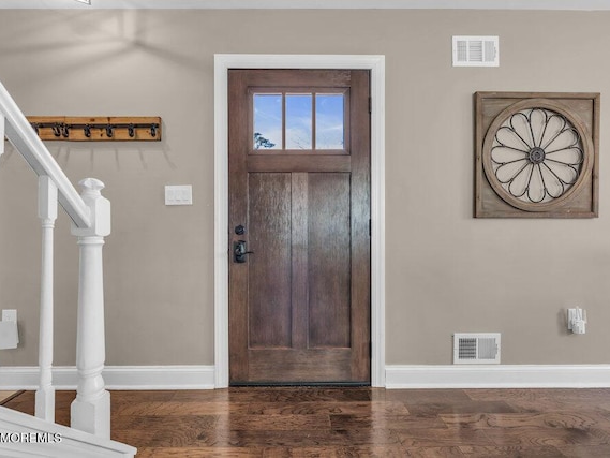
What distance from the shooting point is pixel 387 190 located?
2.58 meters

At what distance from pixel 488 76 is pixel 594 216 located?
1.08 metres

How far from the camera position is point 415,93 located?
257cm

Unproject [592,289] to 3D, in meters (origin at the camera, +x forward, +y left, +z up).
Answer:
(2.60, -1.79, -0.37)

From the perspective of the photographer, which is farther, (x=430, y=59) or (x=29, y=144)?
(x=430, y=59)

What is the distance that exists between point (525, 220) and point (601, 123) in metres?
0.76

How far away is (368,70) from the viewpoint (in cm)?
257

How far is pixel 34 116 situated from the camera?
2488 millimetres

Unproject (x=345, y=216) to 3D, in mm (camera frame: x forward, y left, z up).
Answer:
(2586, -254, 81)

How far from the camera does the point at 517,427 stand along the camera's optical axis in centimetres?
205

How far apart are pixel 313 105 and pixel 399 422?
1.87m

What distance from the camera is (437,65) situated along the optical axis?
101 inches

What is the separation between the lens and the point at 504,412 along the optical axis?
222cm

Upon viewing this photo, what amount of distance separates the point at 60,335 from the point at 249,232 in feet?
4.31

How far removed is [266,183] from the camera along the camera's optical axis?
8.40ft

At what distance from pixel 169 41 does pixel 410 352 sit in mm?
2430

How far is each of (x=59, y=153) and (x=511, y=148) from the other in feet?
9.12

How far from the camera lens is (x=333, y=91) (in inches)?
102

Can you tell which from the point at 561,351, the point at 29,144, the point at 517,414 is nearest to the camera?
the point at 29,144

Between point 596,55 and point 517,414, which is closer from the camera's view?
point 517,414

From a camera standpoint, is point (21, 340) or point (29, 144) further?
point (21, 340)

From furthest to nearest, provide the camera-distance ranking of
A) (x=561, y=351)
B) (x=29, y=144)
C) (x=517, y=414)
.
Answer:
(x=561, y=351) > (x=517, y=414) > (x=29, y=144)

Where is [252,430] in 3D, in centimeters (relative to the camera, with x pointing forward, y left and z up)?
(201, 26, -98)
